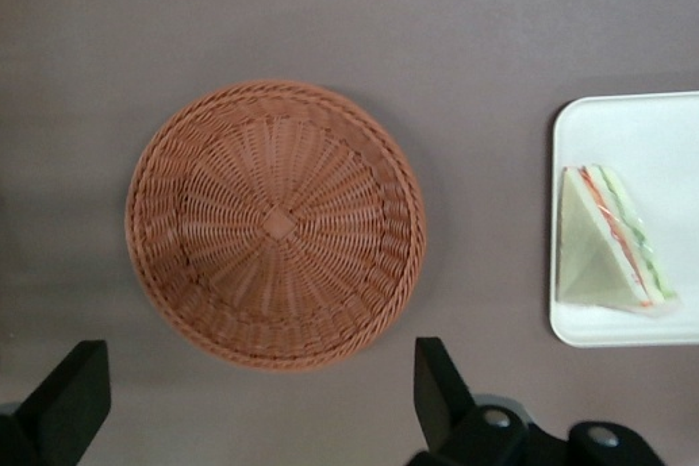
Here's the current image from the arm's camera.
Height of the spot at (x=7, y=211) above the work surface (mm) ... 0
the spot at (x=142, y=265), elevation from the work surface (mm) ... 57
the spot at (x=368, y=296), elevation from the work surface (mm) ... 31
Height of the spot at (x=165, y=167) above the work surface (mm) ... 39
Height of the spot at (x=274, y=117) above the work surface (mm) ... 17
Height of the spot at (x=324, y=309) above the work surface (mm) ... 20
